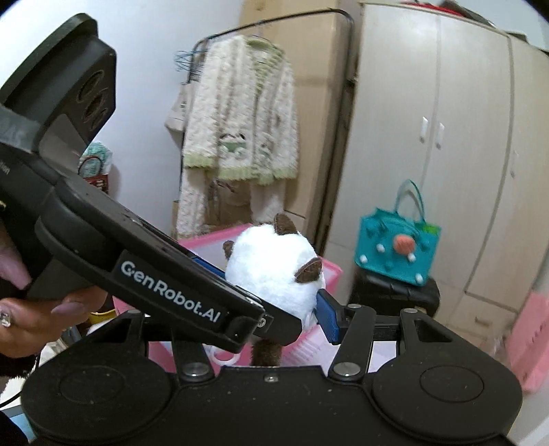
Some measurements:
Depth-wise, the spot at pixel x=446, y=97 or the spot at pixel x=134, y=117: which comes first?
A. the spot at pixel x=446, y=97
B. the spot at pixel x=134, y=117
A
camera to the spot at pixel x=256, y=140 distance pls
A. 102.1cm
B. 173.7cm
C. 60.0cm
A
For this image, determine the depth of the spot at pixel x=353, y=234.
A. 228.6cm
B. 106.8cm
B
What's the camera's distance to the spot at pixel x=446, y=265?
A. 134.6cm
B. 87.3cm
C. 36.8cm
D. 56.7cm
B
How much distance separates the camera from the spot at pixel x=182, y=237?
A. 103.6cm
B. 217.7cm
A
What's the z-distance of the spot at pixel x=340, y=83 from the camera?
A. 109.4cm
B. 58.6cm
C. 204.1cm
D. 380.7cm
A
